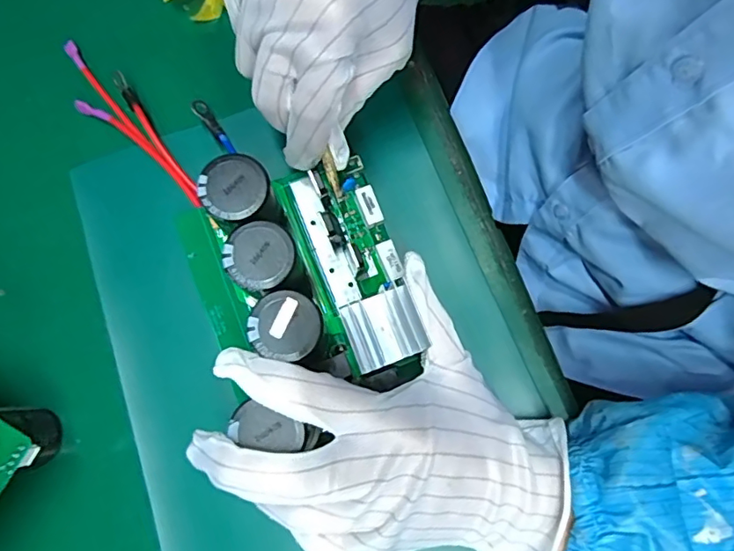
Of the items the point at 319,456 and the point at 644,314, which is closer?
the point at 319,456

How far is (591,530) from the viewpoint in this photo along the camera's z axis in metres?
0.245

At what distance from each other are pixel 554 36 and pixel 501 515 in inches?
13.69

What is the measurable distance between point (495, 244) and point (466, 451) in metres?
0.135

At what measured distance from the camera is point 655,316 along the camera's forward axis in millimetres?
378

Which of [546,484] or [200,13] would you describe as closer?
[546,484]

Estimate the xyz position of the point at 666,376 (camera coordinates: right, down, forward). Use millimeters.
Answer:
(227, 76, 412)

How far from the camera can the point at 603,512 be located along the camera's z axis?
0.243 m

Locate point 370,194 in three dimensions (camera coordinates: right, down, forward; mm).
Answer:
(2, -45, 306)

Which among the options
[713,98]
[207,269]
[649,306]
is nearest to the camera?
[713,98]

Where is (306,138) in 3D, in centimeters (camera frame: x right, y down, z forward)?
(-3.0, -6.9, 27.2)

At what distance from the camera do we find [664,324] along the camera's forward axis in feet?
1.233

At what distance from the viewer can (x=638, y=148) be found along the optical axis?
0.851ft

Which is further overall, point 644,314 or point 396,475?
point 644,314

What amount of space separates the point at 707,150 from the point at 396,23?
0.495ft

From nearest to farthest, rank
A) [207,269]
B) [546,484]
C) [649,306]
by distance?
[546,484]
[207,269]
[649,306]

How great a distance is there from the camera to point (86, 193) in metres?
0.342

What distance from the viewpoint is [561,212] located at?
1.259ft

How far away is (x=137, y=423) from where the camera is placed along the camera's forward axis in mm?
307

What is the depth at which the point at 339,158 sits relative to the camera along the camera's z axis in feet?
0.958

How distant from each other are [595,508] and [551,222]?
212 mm

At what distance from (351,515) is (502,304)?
0.491 ft

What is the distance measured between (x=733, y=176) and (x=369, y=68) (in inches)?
6.71
